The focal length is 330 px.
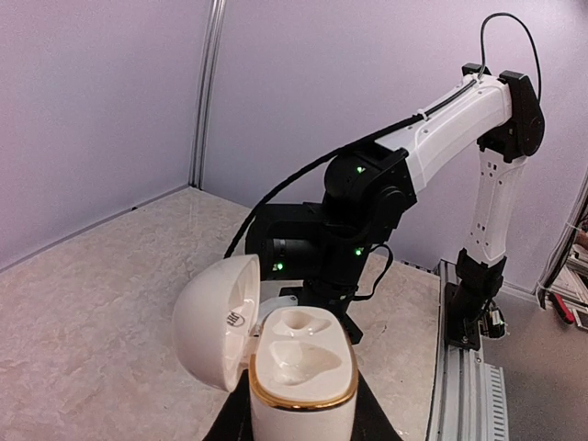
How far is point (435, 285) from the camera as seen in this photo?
65.4cm

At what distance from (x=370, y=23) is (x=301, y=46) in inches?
7.04

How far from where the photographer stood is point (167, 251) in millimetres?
593

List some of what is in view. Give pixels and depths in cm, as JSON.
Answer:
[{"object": "charging case", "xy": [303, 377], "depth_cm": 6.1}]

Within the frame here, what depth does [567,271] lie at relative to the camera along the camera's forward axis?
2.756 feet

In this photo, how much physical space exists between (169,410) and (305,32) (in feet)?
2.627

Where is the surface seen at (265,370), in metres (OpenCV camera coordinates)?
(-0.006, 0.030, 0.061)

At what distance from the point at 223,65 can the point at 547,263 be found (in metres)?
1.007

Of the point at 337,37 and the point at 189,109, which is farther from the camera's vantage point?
the point at 189,109

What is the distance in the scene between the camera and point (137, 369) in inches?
13.66

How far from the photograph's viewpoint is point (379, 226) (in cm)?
28.7

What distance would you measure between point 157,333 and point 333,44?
0.700 meters

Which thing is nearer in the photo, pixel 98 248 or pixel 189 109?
pixel 98 248

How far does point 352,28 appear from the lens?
0.658m

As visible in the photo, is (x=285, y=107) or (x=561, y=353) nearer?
(x=561, y=353)

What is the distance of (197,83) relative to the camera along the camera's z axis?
82.6 cm

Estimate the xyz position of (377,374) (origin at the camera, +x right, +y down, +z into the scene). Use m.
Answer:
(0.117, 0.217, 0.416)

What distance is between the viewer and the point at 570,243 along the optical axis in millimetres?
589
